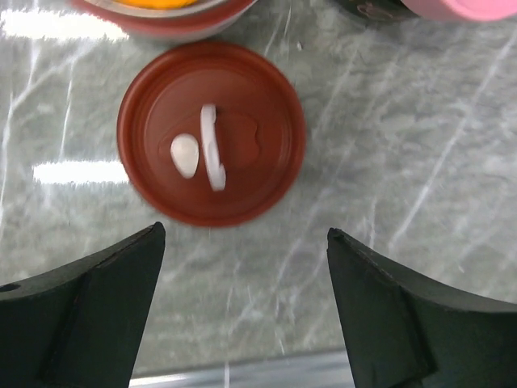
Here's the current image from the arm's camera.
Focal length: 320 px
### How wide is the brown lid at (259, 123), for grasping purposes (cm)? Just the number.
11.1

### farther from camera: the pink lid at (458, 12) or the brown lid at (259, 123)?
brown lid

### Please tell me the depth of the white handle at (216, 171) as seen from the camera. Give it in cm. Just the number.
17.1

